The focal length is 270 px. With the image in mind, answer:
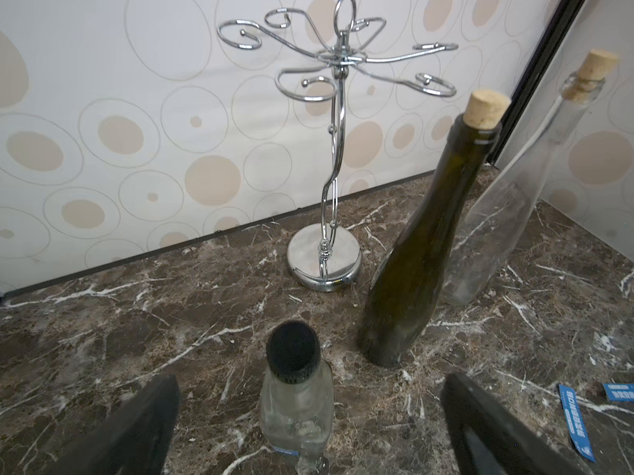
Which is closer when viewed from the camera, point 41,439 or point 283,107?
point 41,439

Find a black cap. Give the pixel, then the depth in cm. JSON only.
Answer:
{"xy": [293, 350], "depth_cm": 13.6}

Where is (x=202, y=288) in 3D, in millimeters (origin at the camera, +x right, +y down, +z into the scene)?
(-204, 86, 469)

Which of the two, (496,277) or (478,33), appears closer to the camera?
(496,277)

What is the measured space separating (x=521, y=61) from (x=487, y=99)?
0.67m

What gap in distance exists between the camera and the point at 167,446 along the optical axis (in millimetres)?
87

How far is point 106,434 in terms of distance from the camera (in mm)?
65

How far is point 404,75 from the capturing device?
0.54 m

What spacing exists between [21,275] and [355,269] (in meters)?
0.61

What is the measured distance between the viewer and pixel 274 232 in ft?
1.83

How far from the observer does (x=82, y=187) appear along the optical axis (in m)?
0.42

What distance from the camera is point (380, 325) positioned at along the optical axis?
0.32 meters

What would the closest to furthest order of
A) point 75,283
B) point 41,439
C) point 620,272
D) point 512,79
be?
point 41,439
point 75,283
point 620,272
point 512,79

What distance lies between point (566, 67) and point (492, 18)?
0.23 m

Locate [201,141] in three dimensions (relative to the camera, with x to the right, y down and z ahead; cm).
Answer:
(-20.2, -15.7, 45.8)

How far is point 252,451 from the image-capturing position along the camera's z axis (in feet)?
1.06

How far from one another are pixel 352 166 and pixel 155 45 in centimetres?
42.3

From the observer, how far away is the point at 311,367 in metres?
0.13
